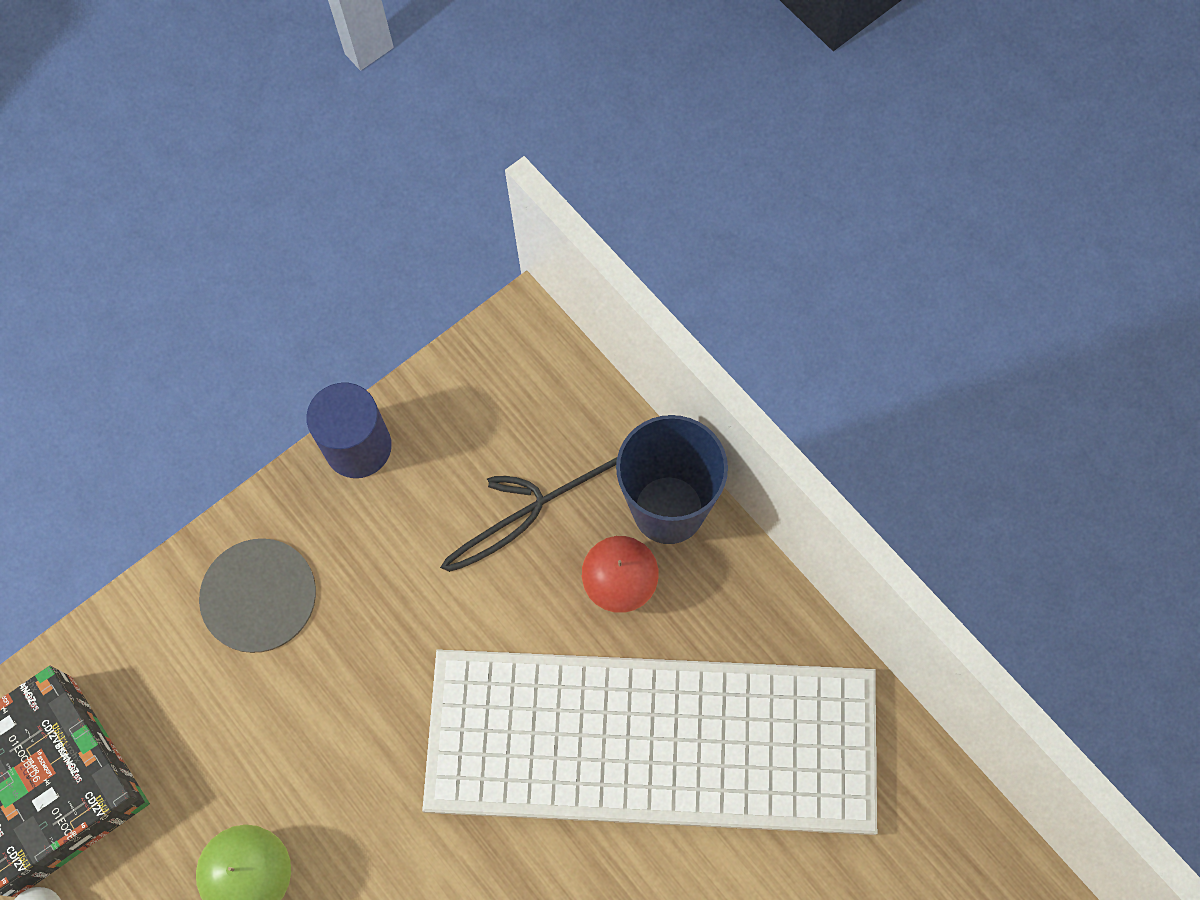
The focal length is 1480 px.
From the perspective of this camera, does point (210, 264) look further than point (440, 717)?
Yes

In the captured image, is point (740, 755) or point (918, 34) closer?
point (740, 755)

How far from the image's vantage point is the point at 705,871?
116.6cm

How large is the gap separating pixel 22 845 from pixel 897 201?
1639 millimetres

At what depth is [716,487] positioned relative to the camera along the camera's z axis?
3.893ft

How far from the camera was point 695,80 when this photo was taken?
239.4 cm

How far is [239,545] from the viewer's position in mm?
1258

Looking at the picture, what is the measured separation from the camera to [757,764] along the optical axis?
1.176 metres

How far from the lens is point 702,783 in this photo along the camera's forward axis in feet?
3.844

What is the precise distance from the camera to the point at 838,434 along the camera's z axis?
2187mm

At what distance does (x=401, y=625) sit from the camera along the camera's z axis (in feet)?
4.057

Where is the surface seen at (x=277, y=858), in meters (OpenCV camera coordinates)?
(-0.245, 0.310, 1.127)

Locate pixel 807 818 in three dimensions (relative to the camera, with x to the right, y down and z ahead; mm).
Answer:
(163, 289, 1164)

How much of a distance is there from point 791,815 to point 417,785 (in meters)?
0.299

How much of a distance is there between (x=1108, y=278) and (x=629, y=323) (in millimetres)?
1323

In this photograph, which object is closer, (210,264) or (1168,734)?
(1168,734)

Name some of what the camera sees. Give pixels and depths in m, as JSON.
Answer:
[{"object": "keyboard", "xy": [653, 742], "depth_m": 1.185}, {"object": "coaster", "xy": [257, 595], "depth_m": 1.243}]

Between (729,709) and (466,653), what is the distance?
21.8cm
